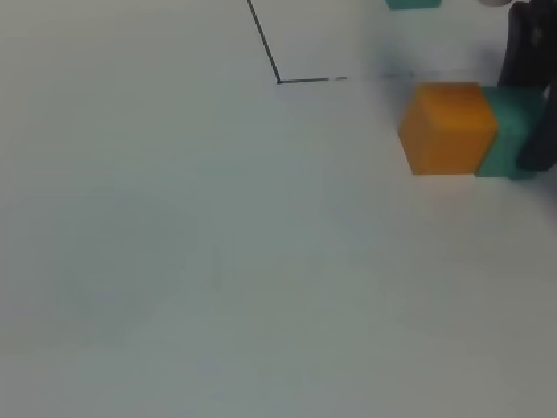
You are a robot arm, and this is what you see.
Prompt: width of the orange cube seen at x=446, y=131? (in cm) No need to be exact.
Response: 6 cm

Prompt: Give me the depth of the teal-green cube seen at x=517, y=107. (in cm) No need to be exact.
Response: 48 cm

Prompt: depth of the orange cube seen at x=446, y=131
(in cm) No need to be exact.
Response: 47 cm

